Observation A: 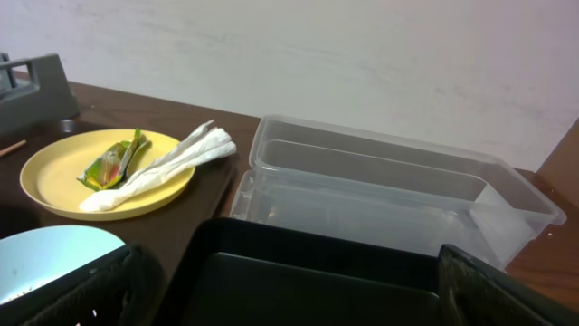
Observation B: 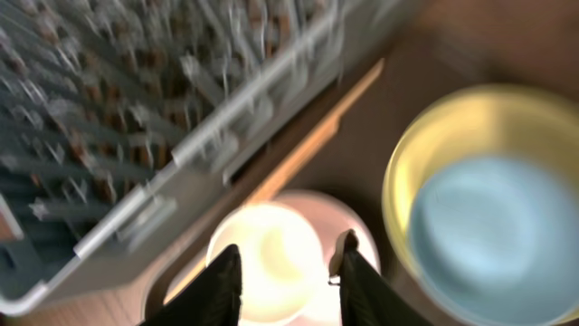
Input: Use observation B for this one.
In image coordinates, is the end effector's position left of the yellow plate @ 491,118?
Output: yes
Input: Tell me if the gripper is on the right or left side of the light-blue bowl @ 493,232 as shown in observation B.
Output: left
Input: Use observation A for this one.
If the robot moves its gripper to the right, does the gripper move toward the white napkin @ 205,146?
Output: no
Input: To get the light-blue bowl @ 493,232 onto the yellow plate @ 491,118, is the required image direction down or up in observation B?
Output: up
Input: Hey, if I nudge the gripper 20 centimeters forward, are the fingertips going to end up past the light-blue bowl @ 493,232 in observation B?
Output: yes
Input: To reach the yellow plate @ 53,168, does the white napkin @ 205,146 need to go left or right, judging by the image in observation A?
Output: left
